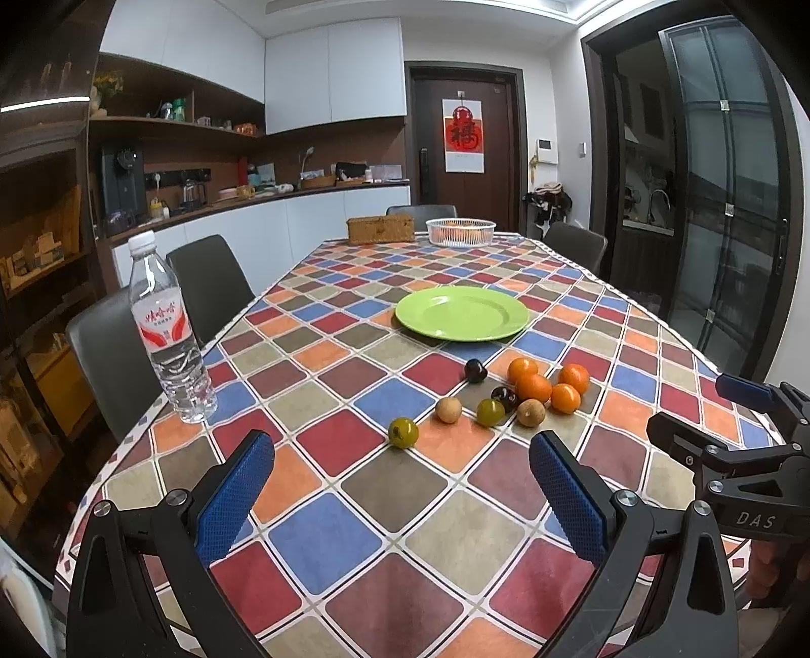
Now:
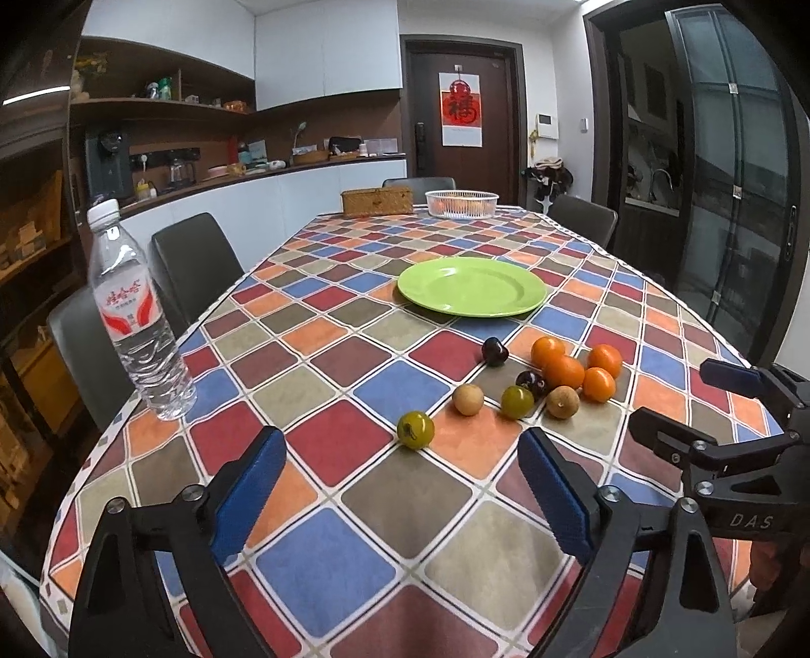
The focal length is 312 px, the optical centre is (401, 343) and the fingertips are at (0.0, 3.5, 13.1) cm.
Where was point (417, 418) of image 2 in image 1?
[404, 423]
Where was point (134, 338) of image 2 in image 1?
[167, 350]
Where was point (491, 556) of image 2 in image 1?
[459, 534]
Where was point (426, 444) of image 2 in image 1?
[411, 444]
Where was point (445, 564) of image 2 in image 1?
[422, 538]
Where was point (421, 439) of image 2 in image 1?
[406, 439]
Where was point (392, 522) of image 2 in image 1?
[381, 505]
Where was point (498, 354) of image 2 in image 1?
[479, 373]
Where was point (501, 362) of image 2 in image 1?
[481, 380]
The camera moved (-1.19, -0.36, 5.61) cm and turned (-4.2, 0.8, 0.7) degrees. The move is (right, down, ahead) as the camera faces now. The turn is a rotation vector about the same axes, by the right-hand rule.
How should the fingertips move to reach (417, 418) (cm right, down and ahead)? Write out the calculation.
Match in image 1: (404, 423)
Lens distortion: small
With the camera's turn undone = (404, 423) rotated by (4.2, -0.8, -0.7) degrees = (400, 399)
Disparity in y = 399 - 418 = -19 px
Pixels from centre = 399 - 343 = 56 px
Depth = (focal length * move down - pixels from centre * move ahead) / disparity = (312 * (-0.36) - 56 * 5.61) / (-19) = (-112.32 - 314.16) / (-19) = -426.48 / (-19) = 22.4 cm
Right of the camera = (x - centre x) * depth / focal length = (417 - 401) * 22.4 / 312 = 1.1 cm
Down from the camera = (y - centre y) * depth / focal length = (418 - 343) * 22.4 / 312 = 5.4 cm
From the fingertips = (right, down, depth) - fingertips = (1.1, 5.4, 22.4) - (0.0, 3.5, 13.1) = (1.1, 1.9, 9.3) cm
Between the fingers? no
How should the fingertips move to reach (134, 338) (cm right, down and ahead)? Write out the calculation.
Match in image 1: (167, 350)
Lens distortion: too large to triangulate
Estimated depth ≈ 19.8 cm
Right of the camera ≈ -23.4 cm
Down from the camera ≈ -0.5 cm
From the fingertips = (right, down, depth) - fingertips = (-23.4, -0.5, 19.8) - (0.0, 3.5, 13.1) = (-23.4, -4.0, 6.7) cm
Between the fingers? no
